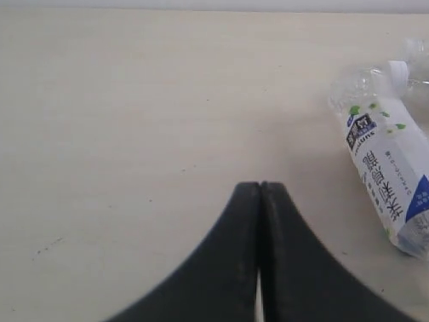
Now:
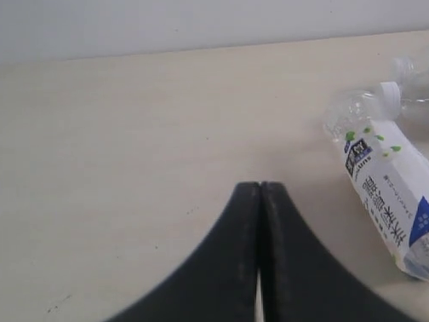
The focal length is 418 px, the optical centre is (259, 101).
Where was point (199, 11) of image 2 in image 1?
out of view
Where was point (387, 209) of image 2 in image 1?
[386, 185]
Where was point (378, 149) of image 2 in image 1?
[382, 125]
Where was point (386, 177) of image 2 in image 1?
[387, 153]
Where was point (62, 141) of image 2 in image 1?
[61, 88]
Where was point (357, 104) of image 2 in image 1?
[364, 80]
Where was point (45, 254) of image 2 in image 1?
[39, 196]
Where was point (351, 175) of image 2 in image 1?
[351, 148]
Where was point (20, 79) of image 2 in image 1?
[21, 22]
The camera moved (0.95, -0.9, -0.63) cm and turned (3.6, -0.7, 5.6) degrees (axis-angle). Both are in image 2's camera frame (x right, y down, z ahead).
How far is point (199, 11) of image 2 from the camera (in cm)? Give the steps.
In image 1: out of view, so can't triangulate
Depth ≈ 64.5 cm
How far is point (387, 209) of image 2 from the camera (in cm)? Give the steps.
In image 1: (386, 185)
Lens distortion: small
With the camera's turn undone = (386, 185) rotated by (-3.6, 0.7, -5.6) degrees = (402, 200)
Shift in x = 402 − 387 = 15 px
Pixels from centre = 402 − 259 = 143 px
Depth = (focal length × move right − pixels from centre × move ahead) / shift = (418 × 0.95 − 143 × (-0.63)) / 15 = (397.1 − (-90.09)) / 15 = 487.19 / 15 = 32.5 cm
